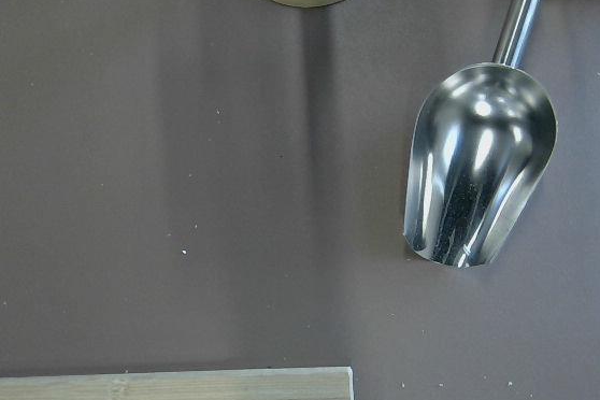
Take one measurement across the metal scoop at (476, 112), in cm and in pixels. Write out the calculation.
True size ≈ 9.3 cm
Opposite edges: (434, 89), (550, 154)
Apparent size = sqrt((550 - 434)^2 + (154 - 89)^2) = 133 px
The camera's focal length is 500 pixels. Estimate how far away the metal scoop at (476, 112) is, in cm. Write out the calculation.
Distance from the camera = focal length * true size / apparent size = 500 * 9.3 / 133 = 35.0 cm
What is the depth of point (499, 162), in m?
0.358
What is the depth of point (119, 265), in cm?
41.5
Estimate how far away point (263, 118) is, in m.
0.408
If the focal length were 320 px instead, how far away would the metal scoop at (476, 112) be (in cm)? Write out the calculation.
Distance from the camera = focal length * true size / apparent size = 320 * 9.3 / 133 = 22.4 cm
